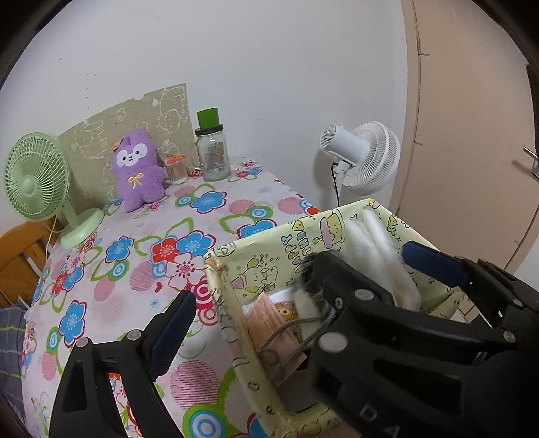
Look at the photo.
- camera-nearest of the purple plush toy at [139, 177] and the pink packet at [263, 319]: the pink packet
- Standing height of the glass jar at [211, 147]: 4.7 in
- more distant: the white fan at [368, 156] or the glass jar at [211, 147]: the white fan
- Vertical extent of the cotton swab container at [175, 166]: 3.2 in
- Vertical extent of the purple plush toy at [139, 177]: 6.4 in
